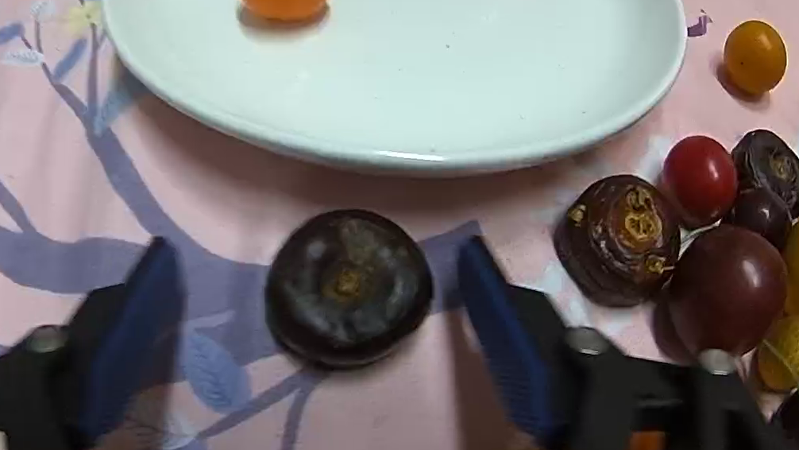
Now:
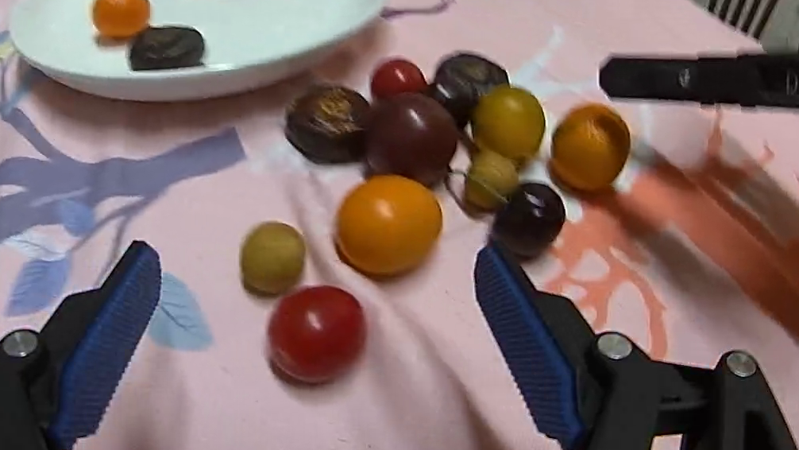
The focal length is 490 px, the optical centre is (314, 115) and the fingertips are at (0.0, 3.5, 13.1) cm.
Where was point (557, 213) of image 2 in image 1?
out of view
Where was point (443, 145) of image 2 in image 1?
[769, 312]
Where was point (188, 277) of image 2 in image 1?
out of view
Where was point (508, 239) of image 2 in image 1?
[792, 443]
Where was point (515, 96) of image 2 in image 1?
out of view
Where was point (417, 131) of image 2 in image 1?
[750, 293]
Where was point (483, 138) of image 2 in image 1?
[794, 293]
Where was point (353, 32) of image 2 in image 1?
[662, 93]
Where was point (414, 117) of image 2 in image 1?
[749, 271]
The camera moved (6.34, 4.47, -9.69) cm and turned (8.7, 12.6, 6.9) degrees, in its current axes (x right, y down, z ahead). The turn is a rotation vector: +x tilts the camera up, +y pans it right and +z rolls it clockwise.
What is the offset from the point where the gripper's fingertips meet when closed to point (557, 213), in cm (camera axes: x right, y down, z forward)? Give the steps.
In image 1: out of view, so can't triangulate
Depth by eye ≈ 17.0 cm
Right of the camera ≈ 9.4 cm
Down from the camera ≈ 3.8 cm
Offset = (right, down, depth) - fingertips = (9.4, 3.8, 17.0) - (0.0, 3.5, 13.1) = (9.4, 0.3, 3.9) cm
Between the fingers? no
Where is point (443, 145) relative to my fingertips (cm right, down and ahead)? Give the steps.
In image 1: (769, 312)
Lens distortion: too large to triangulate
Depth by eye ≈ 19.9 cm
Right of the camera ≈ 5.4 cm
Down from the camera ≈ 1.3 cm
Offset = (right, down, depth) - fingertips = (5.4, 1.3, 19.9) - (0.0, 3.5, 13.1) = (5.4, -2.2, 6.8) cm
Between the fingers? no
